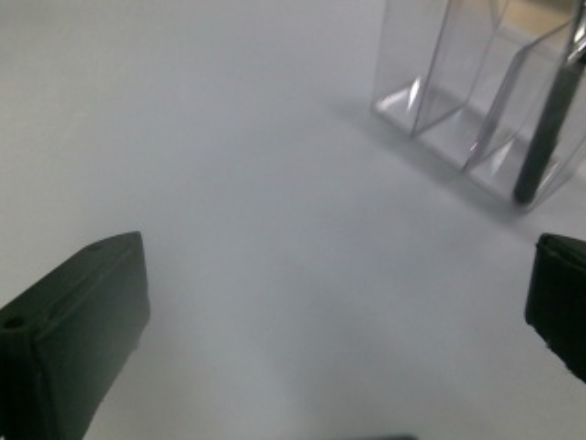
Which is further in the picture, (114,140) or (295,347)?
(114,140)

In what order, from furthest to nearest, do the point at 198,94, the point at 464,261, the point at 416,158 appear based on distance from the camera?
the point at 198,94
the point at 416,158
the point at 464,261

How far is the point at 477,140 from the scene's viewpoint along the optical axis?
218 millimetres

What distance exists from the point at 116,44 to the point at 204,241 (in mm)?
223

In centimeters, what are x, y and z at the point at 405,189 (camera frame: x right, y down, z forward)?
(6.7, -1.8, 23.4)

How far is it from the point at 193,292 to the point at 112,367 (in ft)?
0.404

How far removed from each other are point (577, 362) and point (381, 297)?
118mm

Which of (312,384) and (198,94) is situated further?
(198,94)

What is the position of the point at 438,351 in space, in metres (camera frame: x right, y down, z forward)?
(0.065, 0.059, 0.176)

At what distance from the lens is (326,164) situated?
0.248 meters

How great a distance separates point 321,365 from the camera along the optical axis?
6.87 inches

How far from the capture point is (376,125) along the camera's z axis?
269 mm

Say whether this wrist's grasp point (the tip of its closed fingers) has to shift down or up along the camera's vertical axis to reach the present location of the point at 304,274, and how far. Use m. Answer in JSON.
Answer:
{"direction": "down", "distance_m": 0.021}

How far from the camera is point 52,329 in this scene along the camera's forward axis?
2.36 inches

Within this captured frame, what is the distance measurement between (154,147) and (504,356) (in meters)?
0.230

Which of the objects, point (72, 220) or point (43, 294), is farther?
point (72, 220)

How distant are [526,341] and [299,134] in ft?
0.572

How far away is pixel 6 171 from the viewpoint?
0.821 ft

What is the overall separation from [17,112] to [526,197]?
337 mm

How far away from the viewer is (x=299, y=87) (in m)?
0.295

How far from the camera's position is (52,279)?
0.071 m

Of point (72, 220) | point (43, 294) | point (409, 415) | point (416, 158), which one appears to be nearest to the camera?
point (43, 294)

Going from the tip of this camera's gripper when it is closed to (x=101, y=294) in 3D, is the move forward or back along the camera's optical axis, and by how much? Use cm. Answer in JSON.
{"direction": "back", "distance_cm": 3.9}

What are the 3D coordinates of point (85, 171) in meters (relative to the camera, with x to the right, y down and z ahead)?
(-0.129, -0.030, 0.249)

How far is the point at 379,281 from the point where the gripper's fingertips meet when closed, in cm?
9.5

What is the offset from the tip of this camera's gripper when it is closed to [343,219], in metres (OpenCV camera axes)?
(0.017, -0.007, 0.110)

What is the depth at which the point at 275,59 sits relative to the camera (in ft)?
1.043
